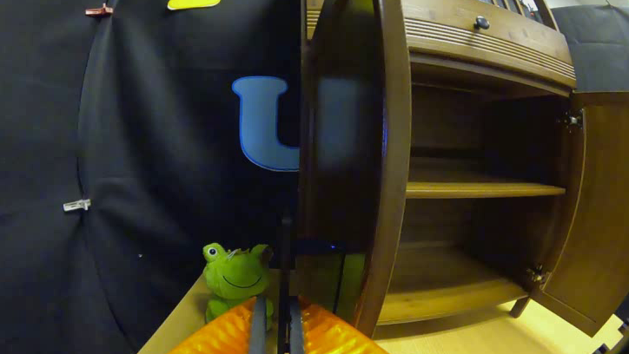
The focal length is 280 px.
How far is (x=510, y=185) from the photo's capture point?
469 mm

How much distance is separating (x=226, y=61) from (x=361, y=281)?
840mm

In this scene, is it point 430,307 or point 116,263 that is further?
point 116,263

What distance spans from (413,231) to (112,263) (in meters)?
1.016

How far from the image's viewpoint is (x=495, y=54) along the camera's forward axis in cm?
35.5

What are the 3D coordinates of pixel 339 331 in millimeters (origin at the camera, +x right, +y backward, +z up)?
(13, -99, -72)

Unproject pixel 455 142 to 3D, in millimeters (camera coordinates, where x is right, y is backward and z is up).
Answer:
(421, -744, 109)

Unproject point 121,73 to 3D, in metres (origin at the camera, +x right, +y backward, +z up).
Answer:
(-0.614, -0.681, 0.383)

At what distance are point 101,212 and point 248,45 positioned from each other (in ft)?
2.563

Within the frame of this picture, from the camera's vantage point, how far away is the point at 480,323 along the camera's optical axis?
504mm

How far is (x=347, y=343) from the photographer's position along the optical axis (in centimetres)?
8.8

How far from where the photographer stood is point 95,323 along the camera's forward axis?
62.4cm

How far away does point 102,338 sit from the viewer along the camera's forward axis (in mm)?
637

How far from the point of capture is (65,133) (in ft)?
1.851

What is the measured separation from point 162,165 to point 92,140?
0.255 m

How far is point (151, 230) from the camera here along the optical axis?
809 millimetres

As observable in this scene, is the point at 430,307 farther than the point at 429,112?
No

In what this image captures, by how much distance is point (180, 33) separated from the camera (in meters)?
0.709

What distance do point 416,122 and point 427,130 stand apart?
0.041 m

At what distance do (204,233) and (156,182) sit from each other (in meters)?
0.254
